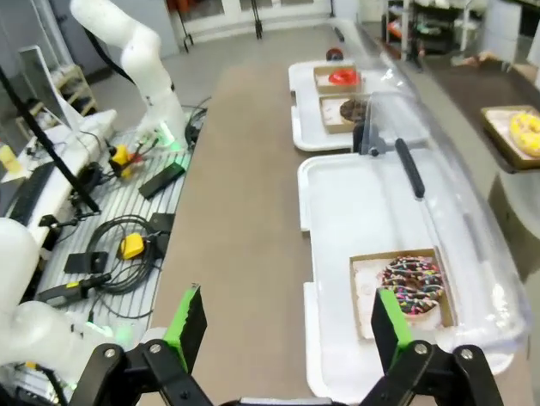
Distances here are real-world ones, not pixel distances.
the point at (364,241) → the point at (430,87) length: 2.546 metres
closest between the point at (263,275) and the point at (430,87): The point at (263,275)
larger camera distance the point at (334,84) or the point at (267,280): The point at (334,84)
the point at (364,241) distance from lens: 0.501 metres
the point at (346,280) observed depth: 0.460 metres
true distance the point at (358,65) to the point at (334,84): 0.264 metres
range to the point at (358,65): 0.552 metres
